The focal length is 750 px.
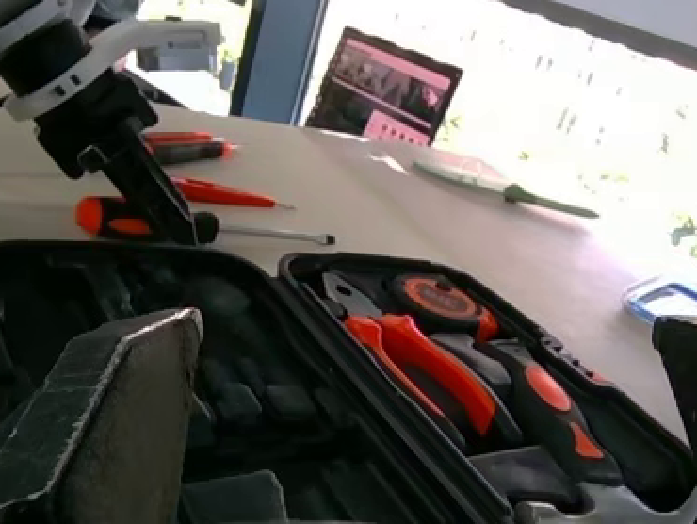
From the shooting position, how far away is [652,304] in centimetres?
66.1

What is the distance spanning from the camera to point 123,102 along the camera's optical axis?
421 mm

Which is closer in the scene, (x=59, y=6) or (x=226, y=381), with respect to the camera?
(x=226, y=381)

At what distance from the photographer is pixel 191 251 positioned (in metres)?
0.377

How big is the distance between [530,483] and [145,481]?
0.826 feet

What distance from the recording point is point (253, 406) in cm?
29.6

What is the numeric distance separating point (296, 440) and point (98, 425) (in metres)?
0.231

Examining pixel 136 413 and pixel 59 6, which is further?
pixel 59 6

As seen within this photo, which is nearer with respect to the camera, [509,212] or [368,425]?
[368,425]

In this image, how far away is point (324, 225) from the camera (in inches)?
23.49

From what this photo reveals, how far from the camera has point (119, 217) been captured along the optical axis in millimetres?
443

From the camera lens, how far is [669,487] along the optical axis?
0.331 metres

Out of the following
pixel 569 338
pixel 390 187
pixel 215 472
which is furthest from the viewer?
pixel 390 187

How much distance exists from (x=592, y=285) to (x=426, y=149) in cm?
35.5

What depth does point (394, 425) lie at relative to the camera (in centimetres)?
29.9

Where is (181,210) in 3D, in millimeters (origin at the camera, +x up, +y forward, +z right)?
(30, 449, -98)

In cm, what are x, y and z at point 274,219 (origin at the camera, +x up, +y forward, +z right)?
(3.2, 57.2, -5.6)

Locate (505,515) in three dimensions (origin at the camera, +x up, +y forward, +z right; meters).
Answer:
(-0.093, 0.264, 0.057)

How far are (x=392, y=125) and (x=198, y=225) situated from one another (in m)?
0.906

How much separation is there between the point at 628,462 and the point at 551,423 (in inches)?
1.62

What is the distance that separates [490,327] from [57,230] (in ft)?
0.842

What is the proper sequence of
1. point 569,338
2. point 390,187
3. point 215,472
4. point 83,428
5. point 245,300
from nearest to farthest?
point 83,428
point 215,472
point 245,300
point 569,338
point 390,187

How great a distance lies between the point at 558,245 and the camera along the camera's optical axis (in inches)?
29.01
